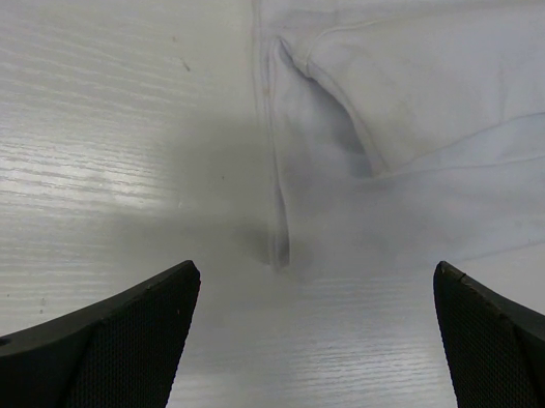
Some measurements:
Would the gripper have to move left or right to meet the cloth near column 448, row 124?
Hmm, right.

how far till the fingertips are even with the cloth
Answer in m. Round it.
Around 0.11 m forward.

